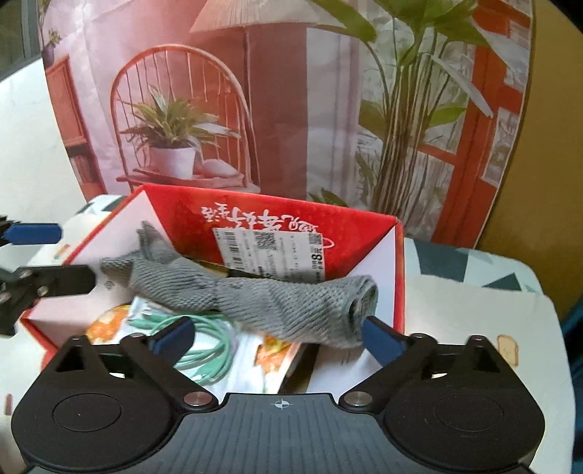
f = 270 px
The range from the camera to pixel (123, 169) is 68.5 cm.
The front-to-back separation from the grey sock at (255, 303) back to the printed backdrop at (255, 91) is 20.9 cm.
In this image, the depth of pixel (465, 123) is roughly 34.7 cm.
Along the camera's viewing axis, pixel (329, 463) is 3.8 cm out.
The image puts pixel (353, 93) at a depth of 39.6 cm.
